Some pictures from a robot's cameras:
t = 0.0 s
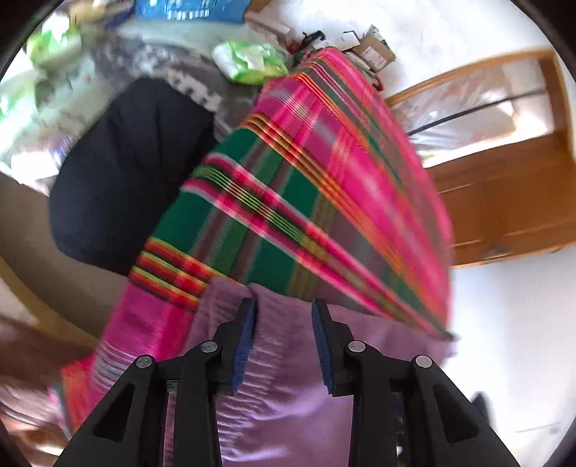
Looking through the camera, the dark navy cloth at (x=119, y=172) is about 166 millimetres away.
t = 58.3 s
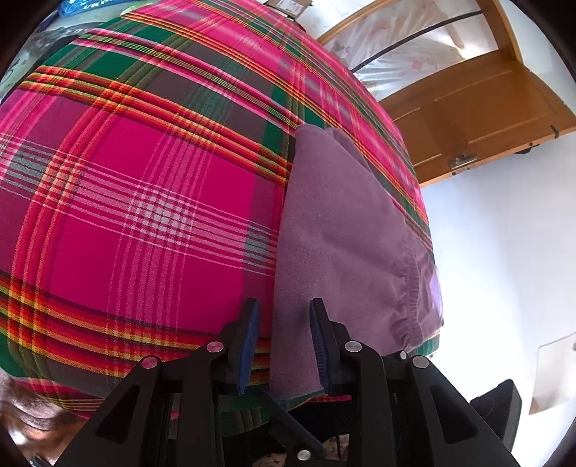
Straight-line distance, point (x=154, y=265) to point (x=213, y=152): 72 millimetres.
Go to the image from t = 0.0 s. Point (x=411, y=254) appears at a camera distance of 333 millimetres.
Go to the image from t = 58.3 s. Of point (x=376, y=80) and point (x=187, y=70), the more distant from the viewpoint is point (x=376, y=80).
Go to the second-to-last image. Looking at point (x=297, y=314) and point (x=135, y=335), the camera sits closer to point (x=135, y=335).
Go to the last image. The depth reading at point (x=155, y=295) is 80 millimetres.
